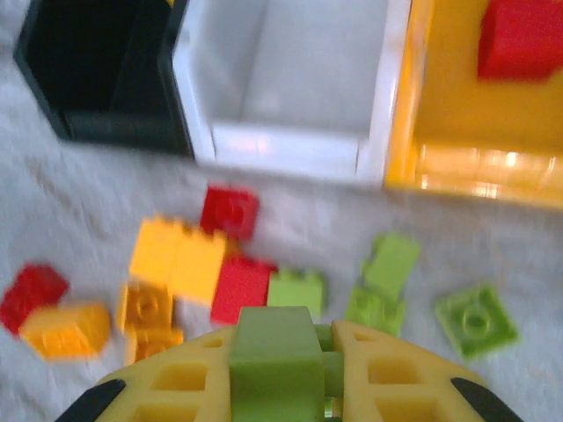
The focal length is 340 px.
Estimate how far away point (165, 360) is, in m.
0.071
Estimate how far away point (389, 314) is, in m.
0.193
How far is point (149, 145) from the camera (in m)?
0.237
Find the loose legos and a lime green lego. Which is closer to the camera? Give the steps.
Loose legos: at (180, 255), depth ~ 21.9 cm
Lime green lego: at (271, 353), depth ~ 6.9 cm
Depths: 6.9 < 21.9
Answer: lime green lego
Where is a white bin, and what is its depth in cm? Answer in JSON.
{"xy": [286, 145], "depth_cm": 20.4}
